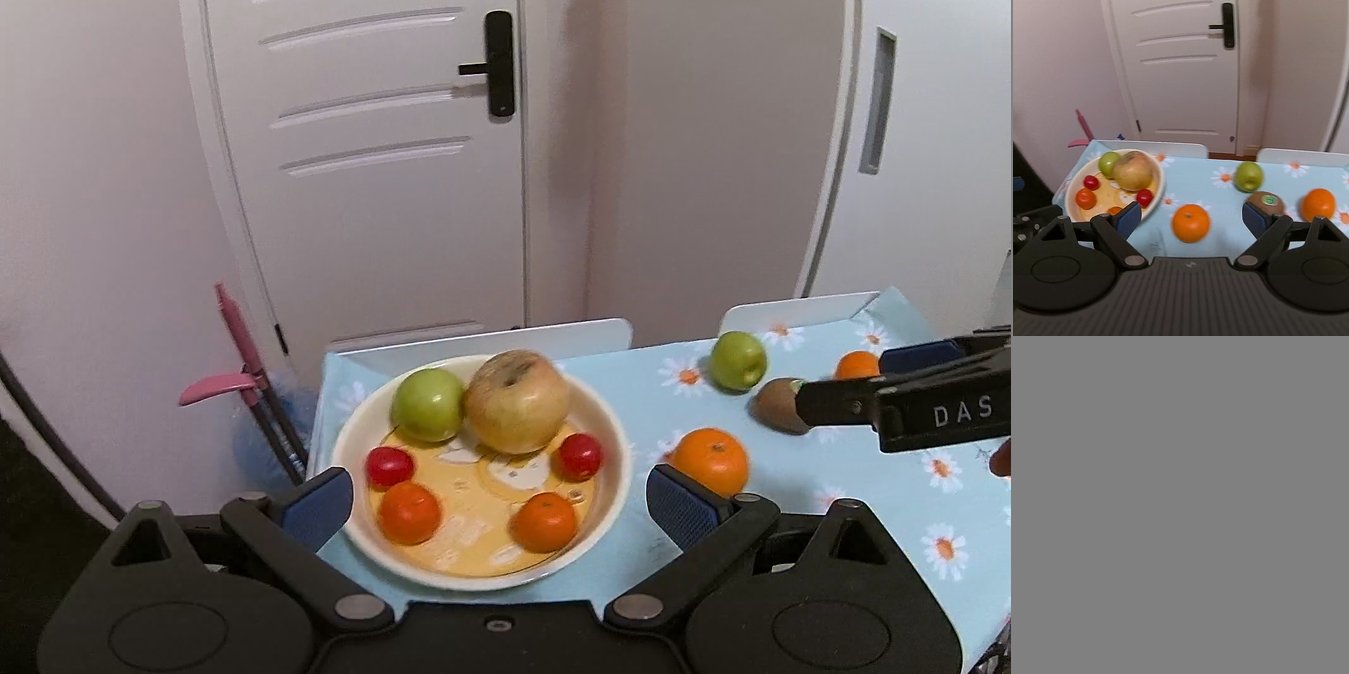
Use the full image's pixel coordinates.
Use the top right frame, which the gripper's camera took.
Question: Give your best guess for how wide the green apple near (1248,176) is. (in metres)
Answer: Somewhere near 0.052m.

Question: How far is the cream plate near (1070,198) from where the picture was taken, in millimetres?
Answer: It's 314mm away.

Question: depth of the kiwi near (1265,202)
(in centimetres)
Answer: Maybe 27.1cm.

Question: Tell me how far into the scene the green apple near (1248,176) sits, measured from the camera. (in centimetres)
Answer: Roughly 30.7cm.

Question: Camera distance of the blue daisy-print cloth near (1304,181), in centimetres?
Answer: Approximately 33.3cm.

